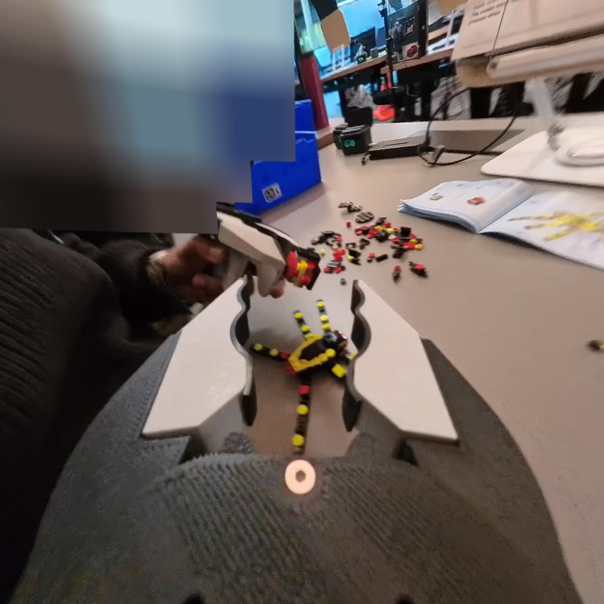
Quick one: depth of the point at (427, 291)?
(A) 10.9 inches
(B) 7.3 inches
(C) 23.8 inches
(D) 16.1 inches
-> A
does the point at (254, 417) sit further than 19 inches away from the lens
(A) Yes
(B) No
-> B
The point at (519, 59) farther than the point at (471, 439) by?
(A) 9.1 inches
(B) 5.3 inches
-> A
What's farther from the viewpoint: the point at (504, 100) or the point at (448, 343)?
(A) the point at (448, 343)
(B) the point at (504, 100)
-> B
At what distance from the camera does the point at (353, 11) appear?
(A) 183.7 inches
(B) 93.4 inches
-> A
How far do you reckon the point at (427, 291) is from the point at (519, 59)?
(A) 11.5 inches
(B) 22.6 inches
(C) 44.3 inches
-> A
